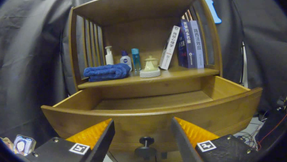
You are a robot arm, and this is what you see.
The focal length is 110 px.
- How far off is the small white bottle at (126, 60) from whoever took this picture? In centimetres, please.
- 60.9 centimetres
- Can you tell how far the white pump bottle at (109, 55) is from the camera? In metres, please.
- 0.598 metres
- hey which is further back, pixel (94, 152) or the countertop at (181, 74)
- the countertop at (181, 74)
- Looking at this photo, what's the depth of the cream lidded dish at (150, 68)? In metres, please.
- 0.375 metres
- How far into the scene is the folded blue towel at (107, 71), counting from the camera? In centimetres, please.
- 40.2 centimetres
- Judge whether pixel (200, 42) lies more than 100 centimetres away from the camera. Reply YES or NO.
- NO
